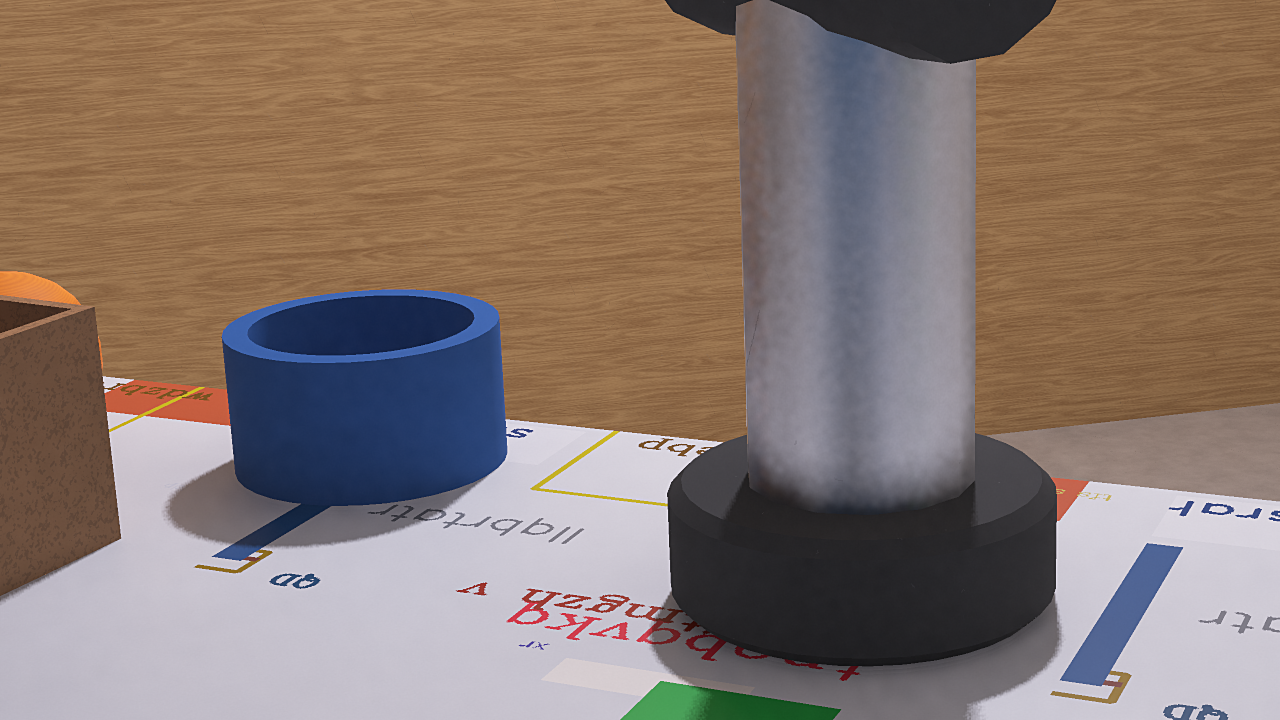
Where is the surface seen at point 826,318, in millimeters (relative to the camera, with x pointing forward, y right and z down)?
(556, 48, -11)

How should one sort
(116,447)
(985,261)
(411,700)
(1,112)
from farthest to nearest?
(985,261)
(1,112)
(116,447)
(411,700)

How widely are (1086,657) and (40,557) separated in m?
0.307

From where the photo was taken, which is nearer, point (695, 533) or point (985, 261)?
point (695, 533)

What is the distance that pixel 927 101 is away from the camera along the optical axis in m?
0.543

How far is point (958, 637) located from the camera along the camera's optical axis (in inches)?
22.00

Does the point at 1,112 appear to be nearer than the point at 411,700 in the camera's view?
No

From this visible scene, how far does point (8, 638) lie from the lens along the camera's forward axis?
0.602 metres

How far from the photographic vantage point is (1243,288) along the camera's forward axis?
373.7 cm

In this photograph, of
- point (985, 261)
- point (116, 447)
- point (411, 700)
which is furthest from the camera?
point (985, 261)

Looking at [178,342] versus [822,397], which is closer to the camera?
[822,397]

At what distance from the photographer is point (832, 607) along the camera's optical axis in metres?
0.553

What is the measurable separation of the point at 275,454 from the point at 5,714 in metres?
0.163

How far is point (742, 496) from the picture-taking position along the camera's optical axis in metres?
0.586

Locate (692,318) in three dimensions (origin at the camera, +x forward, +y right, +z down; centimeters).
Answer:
(353.8, 8.6, -6.8)

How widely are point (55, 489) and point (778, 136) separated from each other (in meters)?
0.251

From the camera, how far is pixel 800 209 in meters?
0.551

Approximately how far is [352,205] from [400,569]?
2.772 meters

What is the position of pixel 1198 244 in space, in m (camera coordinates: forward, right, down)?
(3.697, 0.956, -0.198)

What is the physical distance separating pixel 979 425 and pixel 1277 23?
0.837 m

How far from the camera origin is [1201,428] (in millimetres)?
3696

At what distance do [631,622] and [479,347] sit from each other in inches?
5.67

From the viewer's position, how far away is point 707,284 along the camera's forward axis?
3.528m
